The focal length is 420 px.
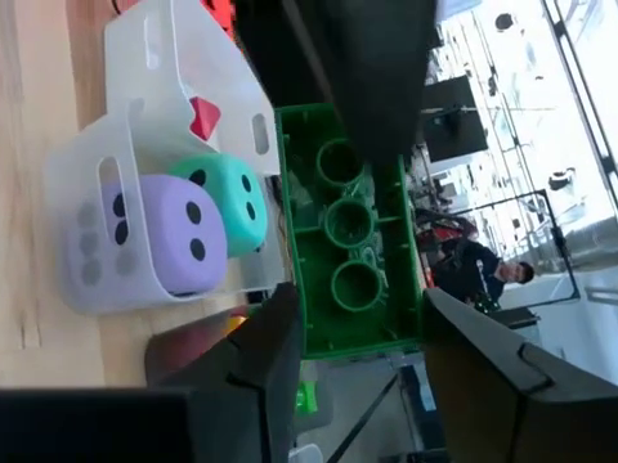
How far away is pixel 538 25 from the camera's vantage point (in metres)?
3.892

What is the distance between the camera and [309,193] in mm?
111

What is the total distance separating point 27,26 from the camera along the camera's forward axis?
318 millimetres

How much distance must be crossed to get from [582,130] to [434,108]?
1517mm

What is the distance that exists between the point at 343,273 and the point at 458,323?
0.033 metres

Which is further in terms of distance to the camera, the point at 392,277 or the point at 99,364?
the point at 99,364

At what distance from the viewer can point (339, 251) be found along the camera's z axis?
108 mm

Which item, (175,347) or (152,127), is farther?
(152,127)

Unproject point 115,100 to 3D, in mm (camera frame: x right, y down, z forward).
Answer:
(-165, -112, 364)

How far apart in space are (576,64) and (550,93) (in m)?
0.305

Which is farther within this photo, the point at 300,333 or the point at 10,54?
the point at 10,54

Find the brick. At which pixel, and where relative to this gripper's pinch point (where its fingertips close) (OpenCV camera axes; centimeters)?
(343, 255), offset (-0.6, -1.3, -0.1)

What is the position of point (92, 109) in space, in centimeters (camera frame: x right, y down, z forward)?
(-18.0, -10.1, 35.6)

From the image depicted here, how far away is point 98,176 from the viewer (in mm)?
275

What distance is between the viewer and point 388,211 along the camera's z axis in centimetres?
11.0

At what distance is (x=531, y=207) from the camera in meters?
3.761

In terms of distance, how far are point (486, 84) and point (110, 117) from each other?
4.383m

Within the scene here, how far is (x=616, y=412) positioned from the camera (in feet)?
0.137
